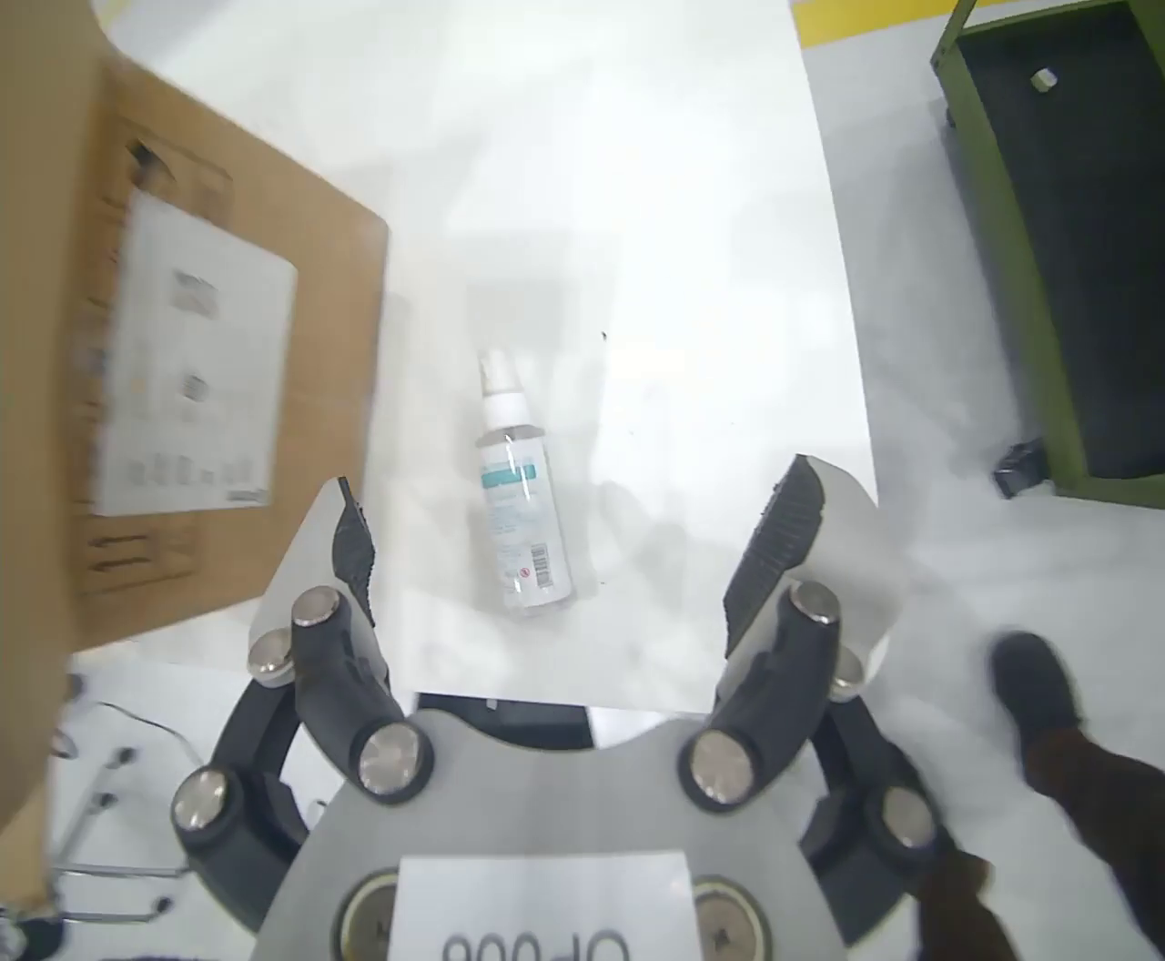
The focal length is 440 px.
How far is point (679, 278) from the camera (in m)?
0.225
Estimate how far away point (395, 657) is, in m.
0.291
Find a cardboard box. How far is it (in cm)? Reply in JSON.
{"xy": [135, 135], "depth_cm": 15.1}
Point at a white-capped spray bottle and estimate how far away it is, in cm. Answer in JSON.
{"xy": [515, 475], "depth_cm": 23.6}
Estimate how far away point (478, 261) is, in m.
0.265
